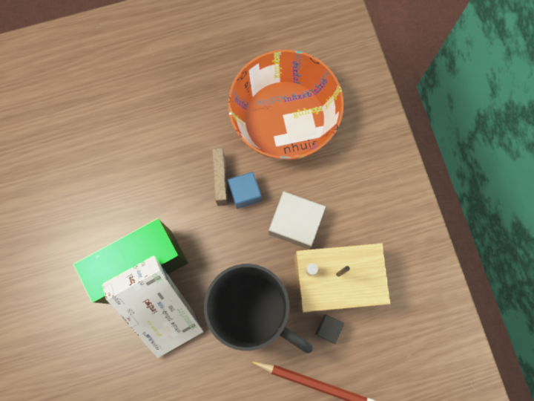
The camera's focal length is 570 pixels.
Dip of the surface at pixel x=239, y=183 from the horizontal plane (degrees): 0°
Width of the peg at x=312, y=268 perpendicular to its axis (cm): 1.1 cm
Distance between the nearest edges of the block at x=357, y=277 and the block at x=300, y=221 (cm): 0.7 cm
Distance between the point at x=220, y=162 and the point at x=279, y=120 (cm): 9.4 cm
